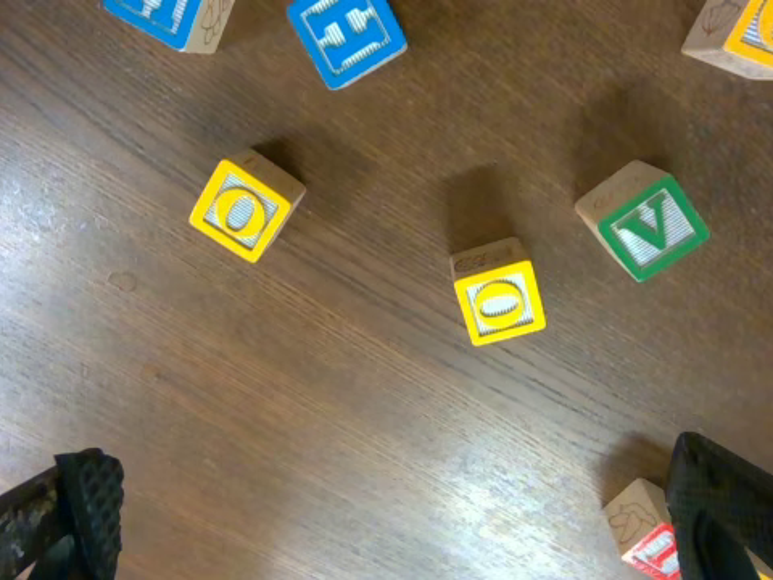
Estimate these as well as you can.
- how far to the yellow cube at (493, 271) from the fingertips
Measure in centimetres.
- approx. 12.0 centimetres
